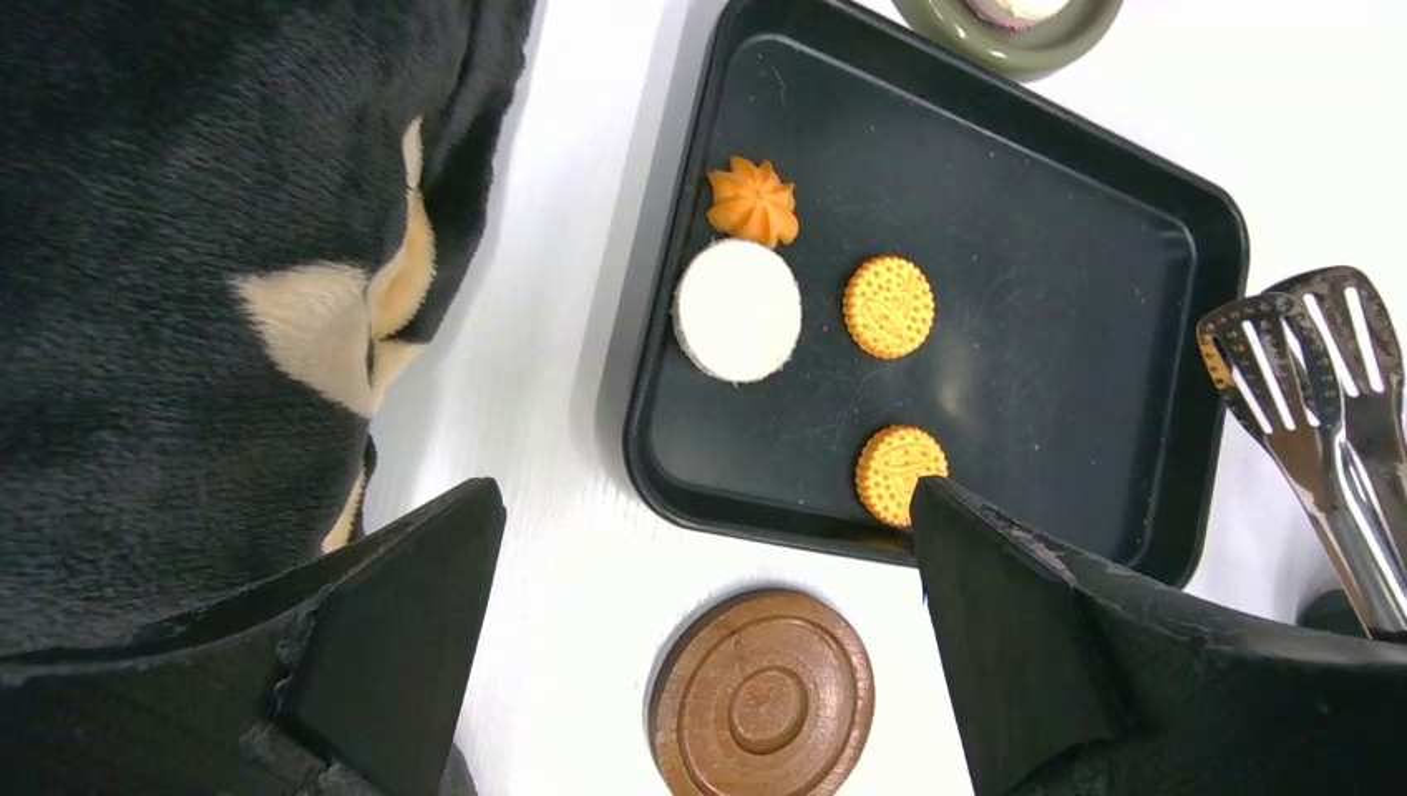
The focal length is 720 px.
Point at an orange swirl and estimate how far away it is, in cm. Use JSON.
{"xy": [754, 199], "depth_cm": 31.3}
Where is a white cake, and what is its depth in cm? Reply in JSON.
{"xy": [739, 309], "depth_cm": 29.1}
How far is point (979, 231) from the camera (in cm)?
37.2
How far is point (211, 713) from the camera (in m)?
0.061
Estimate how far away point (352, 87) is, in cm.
14.5
